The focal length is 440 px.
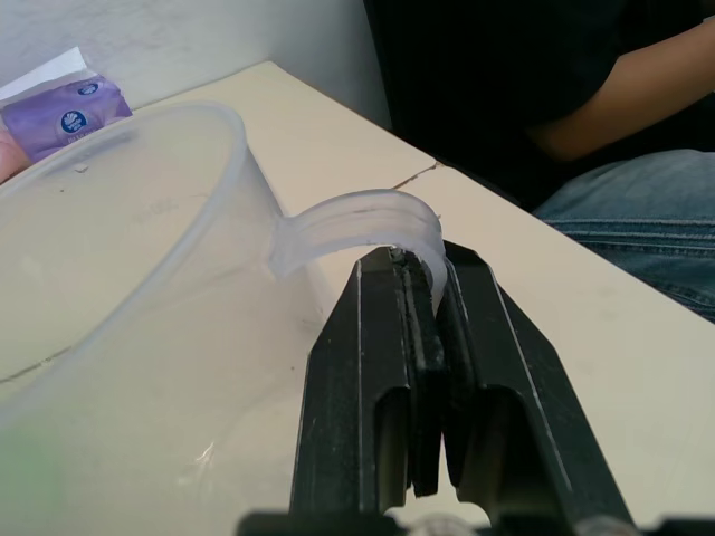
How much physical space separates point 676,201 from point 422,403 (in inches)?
20.41

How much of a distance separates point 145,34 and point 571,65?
50.7 cm

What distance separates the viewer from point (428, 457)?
67 millimetres

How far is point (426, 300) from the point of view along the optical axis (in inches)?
2.76

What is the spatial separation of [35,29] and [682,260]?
0.761 m

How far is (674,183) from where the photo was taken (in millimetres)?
458

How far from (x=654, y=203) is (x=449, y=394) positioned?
1.674 feet

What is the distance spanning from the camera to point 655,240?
463 mm

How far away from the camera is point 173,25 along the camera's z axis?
1.823ft

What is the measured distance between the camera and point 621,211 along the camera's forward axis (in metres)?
0.475

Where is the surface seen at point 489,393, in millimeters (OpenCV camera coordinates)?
(18, 17, 58)

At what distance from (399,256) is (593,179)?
50.7 cm

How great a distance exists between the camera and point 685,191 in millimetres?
453

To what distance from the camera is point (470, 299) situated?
0.221 ft

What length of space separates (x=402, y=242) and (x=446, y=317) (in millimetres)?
16

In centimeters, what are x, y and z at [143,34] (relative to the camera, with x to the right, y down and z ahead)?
(-27.3, -29.5, 55.2)

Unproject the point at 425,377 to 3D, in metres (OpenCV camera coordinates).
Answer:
(0.009, 0.016, 0.061)

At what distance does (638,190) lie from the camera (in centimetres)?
47.0
